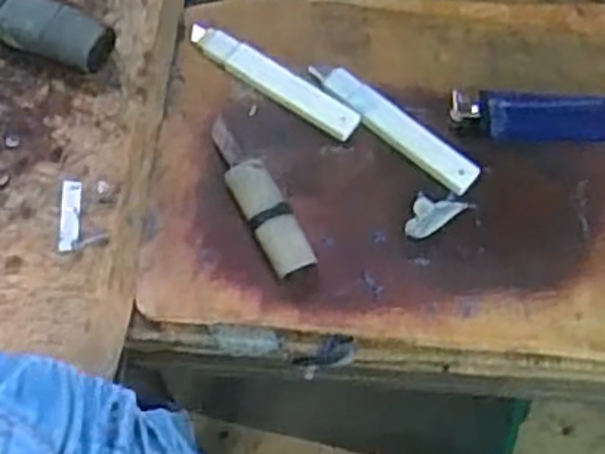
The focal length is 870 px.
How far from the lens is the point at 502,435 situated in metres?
1.011

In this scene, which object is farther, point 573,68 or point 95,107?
point 573,68

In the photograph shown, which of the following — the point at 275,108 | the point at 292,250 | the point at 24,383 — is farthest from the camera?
the point at 275,108

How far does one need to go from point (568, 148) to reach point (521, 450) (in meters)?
0.811

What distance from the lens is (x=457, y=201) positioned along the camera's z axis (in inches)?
15.65

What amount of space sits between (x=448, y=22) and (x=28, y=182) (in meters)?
0.221

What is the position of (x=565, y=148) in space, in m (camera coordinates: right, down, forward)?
(0.124, -0.037, 0.416)

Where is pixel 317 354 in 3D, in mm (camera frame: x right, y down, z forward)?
(6, 54, 374)

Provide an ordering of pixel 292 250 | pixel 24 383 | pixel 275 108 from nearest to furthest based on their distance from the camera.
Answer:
pixel 24 383 → pixel 292 250 → pixel 275 108

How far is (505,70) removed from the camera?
43.3 centimetres

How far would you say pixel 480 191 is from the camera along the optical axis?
40.1 centimetres

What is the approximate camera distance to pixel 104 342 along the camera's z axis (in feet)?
1.149

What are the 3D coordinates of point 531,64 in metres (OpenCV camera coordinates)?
(0.114, -0.081, 0.435)

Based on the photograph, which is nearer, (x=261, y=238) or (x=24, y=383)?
(x=24, y=383)

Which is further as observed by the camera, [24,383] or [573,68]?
[573,68]

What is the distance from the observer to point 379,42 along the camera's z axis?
0.432 meters

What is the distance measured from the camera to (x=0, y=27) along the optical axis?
387 millimetres

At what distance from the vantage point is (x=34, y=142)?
1.251 ft

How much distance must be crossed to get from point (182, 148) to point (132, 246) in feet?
0.185

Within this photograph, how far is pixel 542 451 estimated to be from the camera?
1.144 meters

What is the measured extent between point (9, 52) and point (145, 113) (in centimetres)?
7.0

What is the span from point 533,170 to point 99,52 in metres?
0.210

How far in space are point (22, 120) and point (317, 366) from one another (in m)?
0.172
